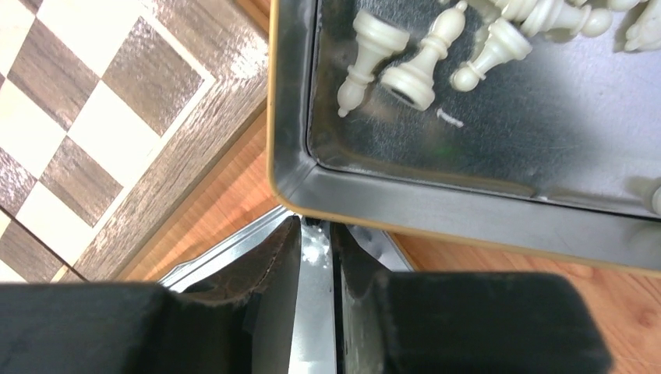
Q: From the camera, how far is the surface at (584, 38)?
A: About 11.3 cm from the camera.
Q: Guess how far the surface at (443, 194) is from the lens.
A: Somewhere near 12.8 cm.
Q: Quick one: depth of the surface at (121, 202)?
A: Somewhere near 14.1 cm.
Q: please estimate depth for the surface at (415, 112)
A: 13.2 cm.
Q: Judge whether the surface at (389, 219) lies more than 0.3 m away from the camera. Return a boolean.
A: false
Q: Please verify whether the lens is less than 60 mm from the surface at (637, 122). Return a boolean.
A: false
